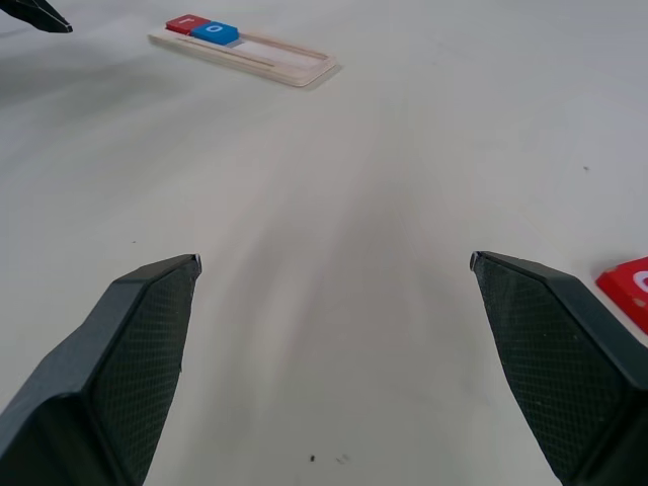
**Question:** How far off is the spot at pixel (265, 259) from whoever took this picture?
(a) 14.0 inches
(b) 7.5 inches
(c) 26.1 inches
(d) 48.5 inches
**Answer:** (b) 7.5 inches

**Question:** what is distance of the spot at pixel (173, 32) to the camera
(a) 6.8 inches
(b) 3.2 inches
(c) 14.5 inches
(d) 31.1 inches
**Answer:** (c) 14.5 inches

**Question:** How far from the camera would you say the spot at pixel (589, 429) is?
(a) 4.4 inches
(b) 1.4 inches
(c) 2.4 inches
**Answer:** (c) 2.4 inches

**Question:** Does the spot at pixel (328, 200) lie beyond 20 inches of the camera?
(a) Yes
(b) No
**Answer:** (b) No

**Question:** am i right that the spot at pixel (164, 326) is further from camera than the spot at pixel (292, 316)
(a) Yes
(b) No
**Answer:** (b) No

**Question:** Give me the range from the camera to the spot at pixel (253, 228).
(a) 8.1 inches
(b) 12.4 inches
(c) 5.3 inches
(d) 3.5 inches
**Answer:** (a) 8.1 inches

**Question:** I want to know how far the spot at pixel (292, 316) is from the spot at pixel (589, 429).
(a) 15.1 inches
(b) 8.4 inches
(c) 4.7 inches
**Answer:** (c) 4.7 inches

